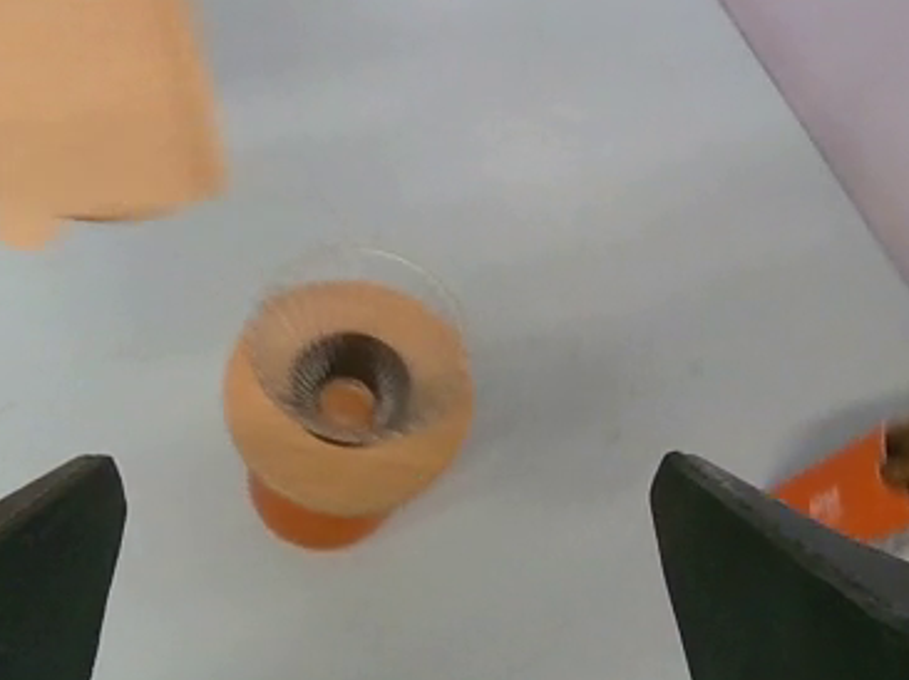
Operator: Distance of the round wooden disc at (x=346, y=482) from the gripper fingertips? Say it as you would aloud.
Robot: three hundred one millimetres
